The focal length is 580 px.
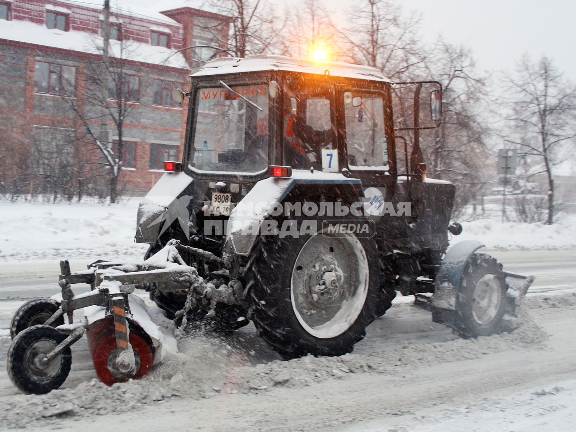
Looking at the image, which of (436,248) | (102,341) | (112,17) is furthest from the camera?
(112,17)

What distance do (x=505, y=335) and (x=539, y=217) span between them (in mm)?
19887

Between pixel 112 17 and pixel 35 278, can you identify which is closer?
pixel 35 278

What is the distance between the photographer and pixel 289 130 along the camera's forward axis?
4.64 meters

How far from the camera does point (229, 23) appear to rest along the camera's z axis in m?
16.4

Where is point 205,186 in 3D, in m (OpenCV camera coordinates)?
(-0.73, -0.26, 5.09)

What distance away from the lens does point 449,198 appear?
6055 mm

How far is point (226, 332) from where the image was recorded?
16.9 ft

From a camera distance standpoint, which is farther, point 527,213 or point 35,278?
point 527,213

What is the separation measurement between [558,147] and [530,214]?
2.87 meters

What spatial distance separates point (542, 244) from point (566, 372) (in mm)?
12554

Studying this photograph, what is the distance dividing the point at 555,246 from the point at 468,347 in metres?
12.5

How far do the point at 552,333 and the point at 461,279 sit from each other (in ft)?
4.58

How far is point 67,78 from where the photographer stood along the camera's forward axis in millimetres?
26994

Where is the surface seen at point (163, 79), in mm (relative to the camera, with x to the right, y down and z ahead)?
(-6212, -6778, 28640)

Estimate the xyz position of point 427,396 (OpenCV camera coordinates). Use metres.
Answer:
(0.95, 1.23, 3.94)

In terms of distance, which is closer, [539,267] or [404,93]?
[539,267]

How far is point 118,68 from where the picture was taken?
1987cm

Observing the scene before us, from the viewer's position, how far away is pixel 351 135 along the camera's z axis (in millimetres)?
5016

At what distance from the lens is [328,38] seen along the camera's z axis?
17040 mm

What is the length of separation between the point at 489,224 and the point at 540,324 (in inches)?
472

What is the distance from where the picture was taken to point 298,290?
4.55 m

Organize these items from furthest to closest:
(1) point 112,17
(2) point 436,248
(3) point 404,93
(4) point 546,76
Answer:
(1) point 112,17 → (4) point 546,76 → (3) point 404,93 → (2) point 436,248
